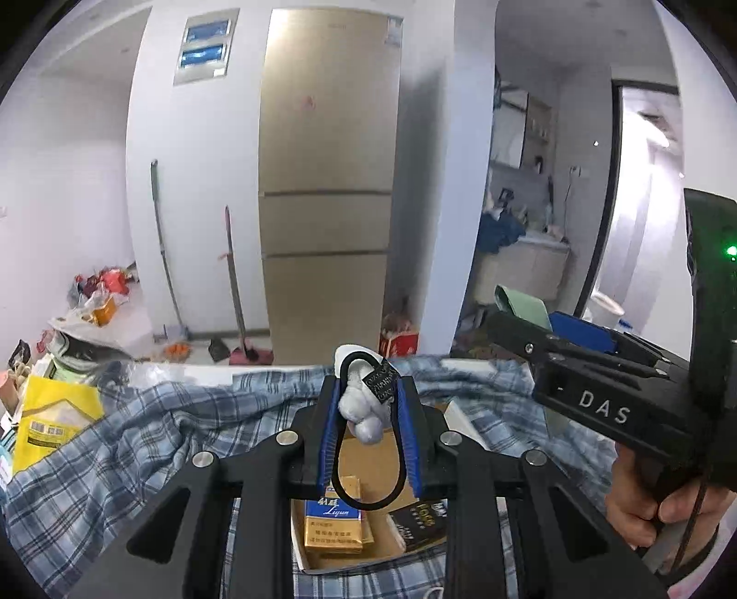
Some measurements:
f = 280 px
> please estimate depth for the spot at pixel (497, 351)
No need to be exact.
182 centimeters
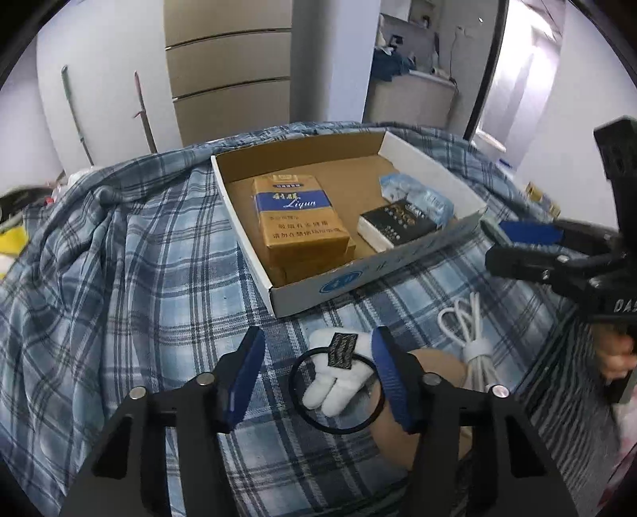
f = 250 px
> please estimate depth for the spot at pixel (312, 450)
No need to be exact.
11 centimeters
